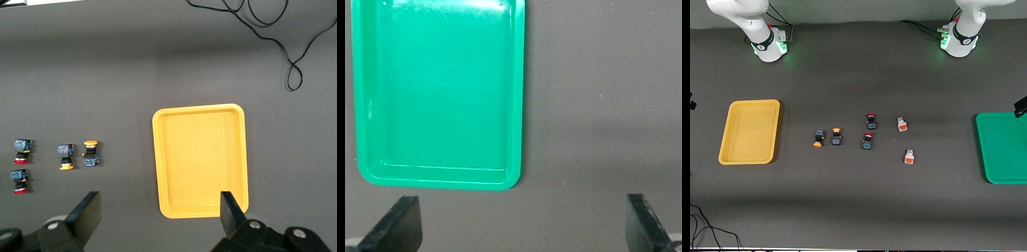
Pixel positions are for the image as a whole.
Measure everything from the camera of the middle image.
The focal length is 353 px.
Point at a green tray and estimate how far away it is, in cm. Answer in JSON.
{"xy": [440, 81], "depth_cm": 57.0}
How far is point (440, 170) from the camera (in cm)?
58.6
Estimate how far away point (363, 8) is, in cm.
53.6
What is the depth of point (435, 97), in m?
0.57
